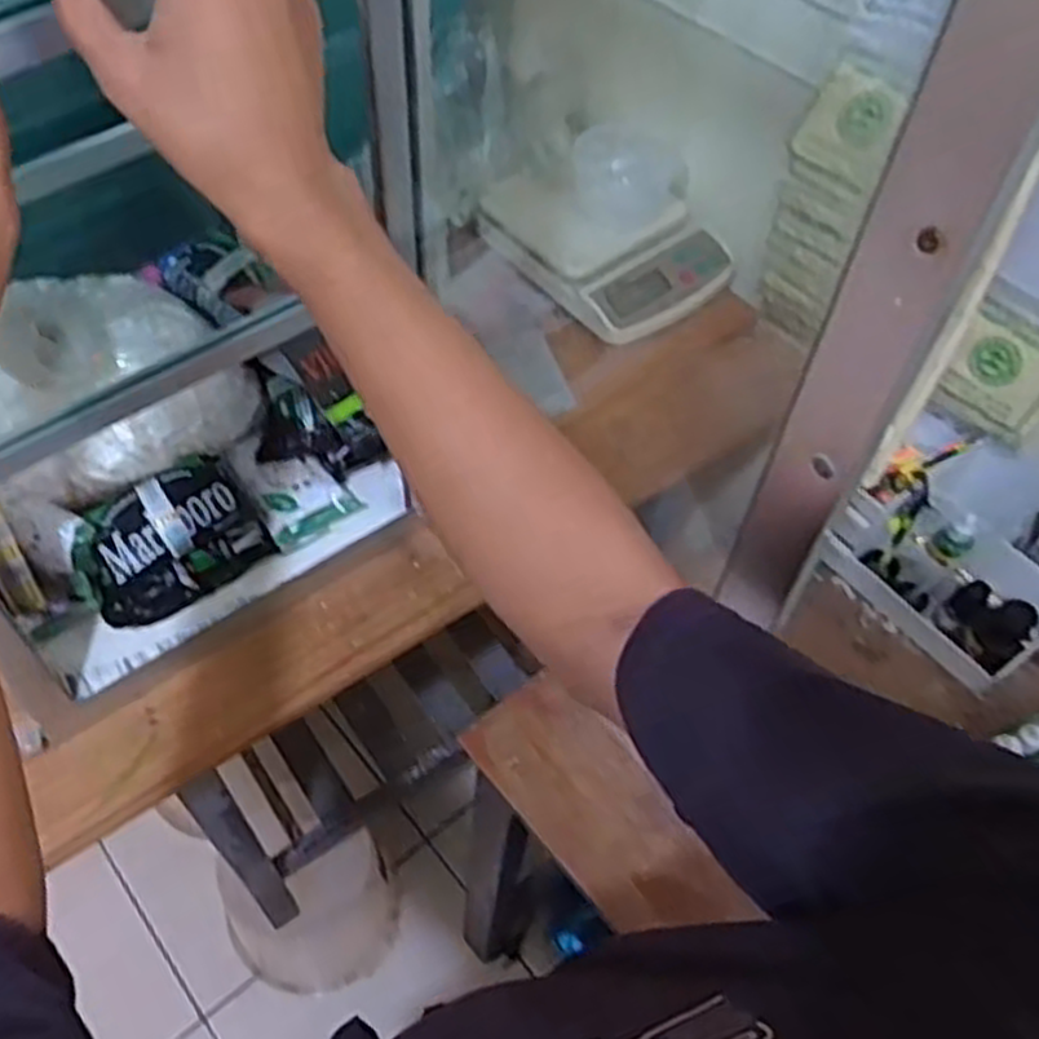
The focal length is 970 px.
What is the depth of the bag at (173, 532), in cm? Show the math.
Endpoints: (81, 587), (251, 497)
Physical size ≈ 14.3 cm
Apparent size = √((251 − 81)² + (587 − 497)²) = 192 px
Distance = focal length × physical size ÷ apparent size = 970 × 14.3 ÷ 192 = 72.2 cm
